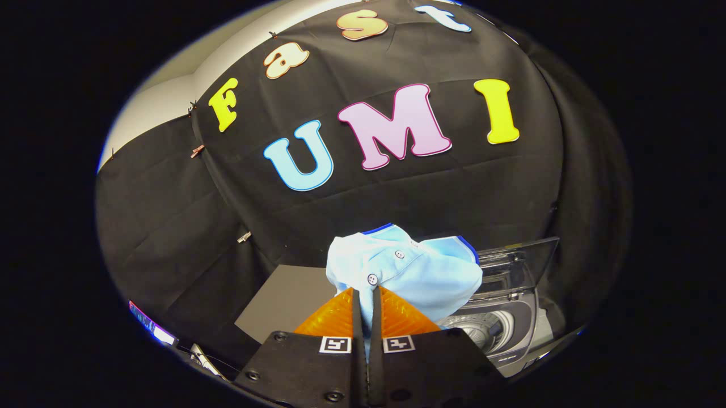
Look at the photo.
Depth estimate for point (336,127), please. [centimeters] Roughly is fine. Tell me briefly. Seen from the camera, point (336,127) lies at a depth of 65 cm.
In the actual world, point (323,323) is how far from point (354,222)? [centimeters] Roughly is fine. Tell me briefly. The 3D distance between point (323,323) and point (354,222) comes to 83 cm.
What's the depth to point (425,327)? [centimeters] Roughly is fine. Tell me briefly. Looking through the camera, point (425,327) is about 8 cm away.
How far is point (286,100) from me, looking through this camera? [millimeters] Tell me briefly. The camera is separated from point (286,100) by 596 mm.
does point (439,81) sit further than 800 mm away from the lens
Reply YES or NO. NO.
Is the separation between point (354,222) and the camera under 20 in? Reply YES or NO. NO.
